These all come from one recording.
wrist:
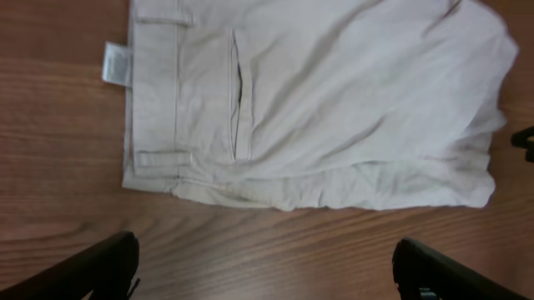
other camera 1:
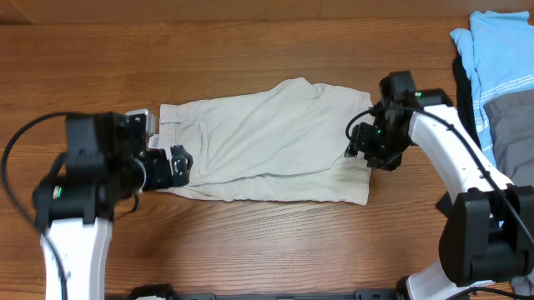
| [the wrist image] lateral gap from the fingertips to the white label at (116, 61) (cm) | 15 to the left |
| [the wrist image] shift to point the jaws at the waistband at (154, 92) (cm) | 11 to the left / 1 up |
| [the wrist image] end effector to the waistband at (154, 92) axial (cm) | 18 |
